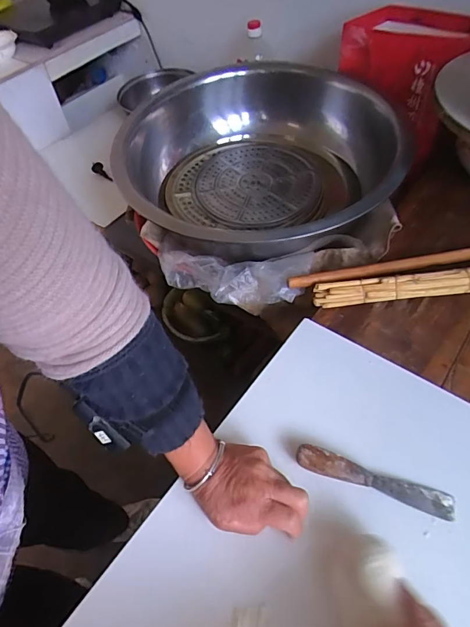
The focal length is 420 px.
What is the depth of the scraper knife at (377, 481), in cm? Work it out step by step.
Edge pixels: (296, 452), (455, 510)
Physical size parallel to the image plane ≈ 18.0 cm
Size in the image = √((455 − 296)² + (510 − 452)²) = 169 px
Distance = focal length × physical size / size in the image = 420 × 18.0 / 169 = 44.7 cm
